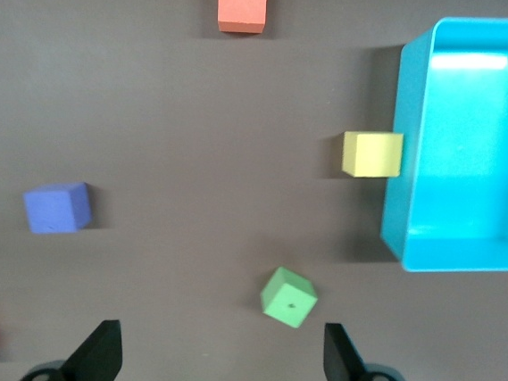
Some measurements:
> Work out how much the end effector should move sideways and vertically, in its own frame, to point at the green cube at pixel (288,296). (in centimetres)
right by 7.6 and down by 12.3
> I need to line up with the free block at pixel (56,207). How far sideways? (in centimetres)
left by 25.5
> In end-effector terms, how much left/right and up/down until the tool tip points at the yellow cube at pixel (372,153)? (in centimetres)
right by 18.5 and up by 9.3
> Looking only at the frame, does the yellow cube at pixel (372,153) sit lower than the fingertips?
no
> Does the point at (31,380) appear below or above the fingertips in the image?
below
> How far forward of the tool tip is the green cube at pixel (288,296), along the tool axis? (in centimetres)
35.2
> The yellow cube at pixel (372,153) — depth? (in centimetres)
47.7
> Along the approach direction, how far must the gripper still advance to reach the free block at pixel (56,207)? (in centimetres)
32.4
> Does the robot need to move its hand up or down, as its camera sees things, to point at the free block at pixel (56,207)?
up
